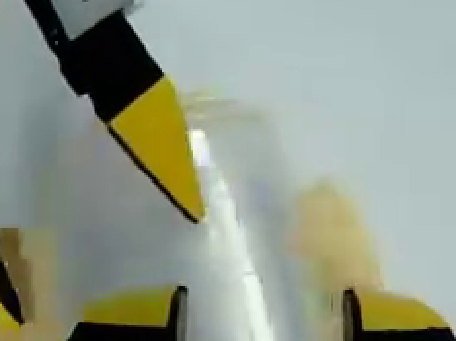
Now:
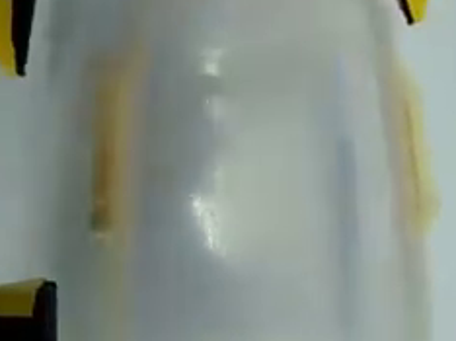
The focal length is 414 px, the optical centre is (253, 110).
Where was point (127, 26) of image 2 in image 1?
[61, 186]
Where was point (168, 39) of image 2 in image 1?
[97, 192]
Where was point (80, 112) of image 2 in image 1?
[35, 271]
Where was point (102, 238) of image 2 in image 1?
out of view
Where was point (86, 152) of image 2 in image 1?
[46, 306]
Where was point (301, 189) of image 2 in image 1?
[240, 307]
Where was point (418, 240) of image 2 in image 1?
hidden
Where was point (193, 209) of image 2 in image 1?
out of view
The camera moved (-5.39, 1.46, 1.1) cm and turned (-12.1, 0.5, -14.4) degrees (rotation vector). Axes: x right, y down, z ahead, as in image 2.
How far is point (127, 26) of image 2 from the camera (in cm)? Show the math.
In image 1: (61, 186)
Lens distortion: too large to triangulate
Depth by eye: about 23.2 cm
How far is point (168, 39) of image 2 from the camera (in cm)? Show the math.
In image 1: (97, 192)
Lens distortion: too large to triangulate
Depth by eye: about 23.2 cm
